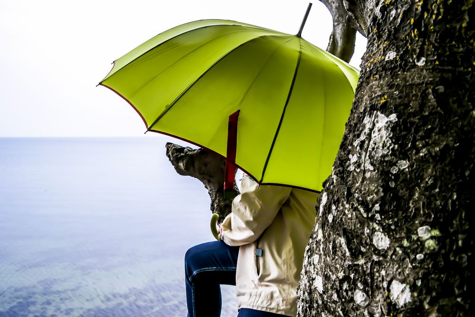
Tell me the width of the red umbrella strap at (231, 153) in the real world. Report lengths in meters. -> Best guess: 0.03 m.
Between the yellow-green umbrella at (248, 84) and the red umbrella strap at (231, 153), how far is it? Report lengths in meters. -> They're about 0.25 m apart.
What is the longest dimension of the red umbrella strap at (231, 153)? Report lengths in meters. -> Somewhere around 0.28 m.
